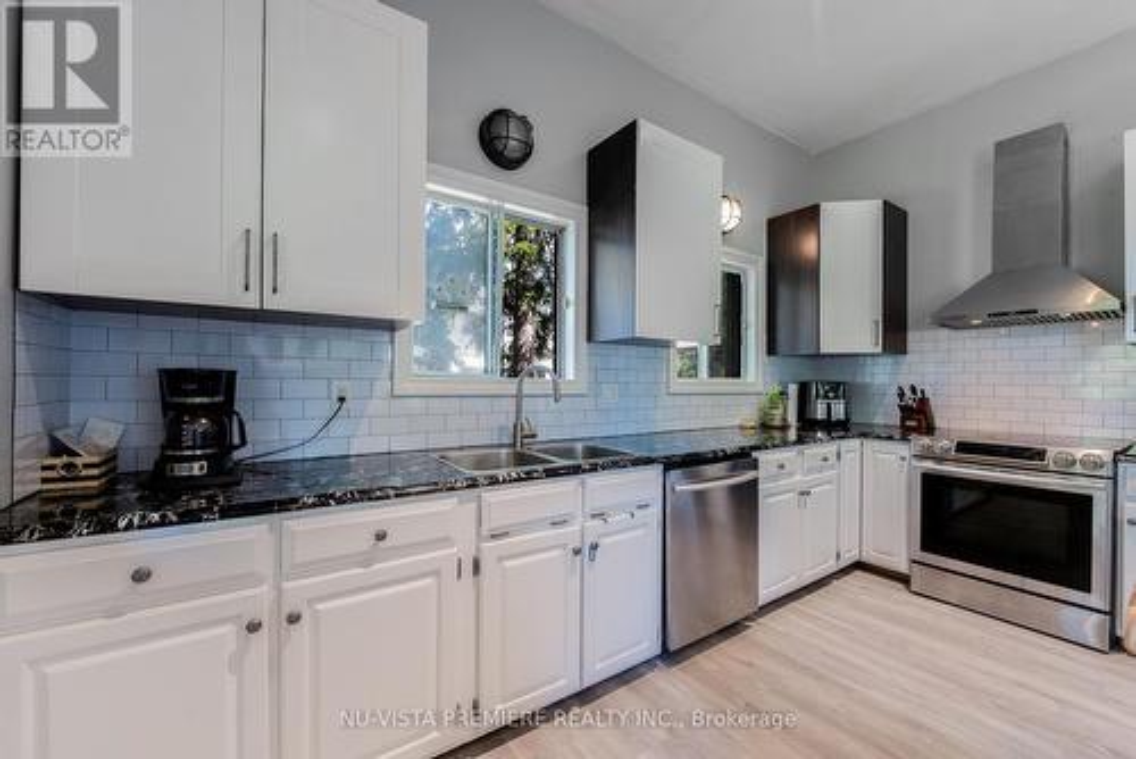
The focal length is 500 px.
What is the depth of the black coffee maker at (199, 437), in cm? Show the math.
Edge pixels: (199, 367), (199, 489)
Real size ≈ 35.2 cm
Size in pixels = 489 - 367 = 122 px
Distance from the camera = focal length × real size / size in pixels = 500 × 35.2 / 122 = 144.3 cm
